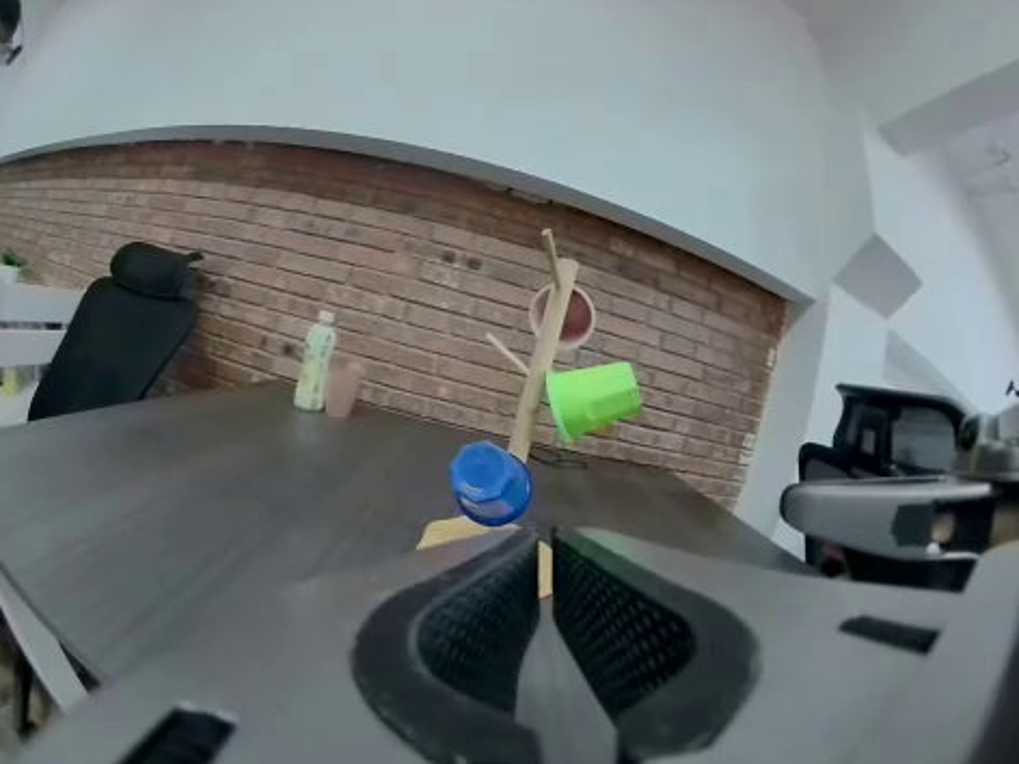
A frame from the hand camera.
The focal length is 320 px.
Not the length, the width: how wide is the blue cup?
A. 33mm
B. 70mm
B.

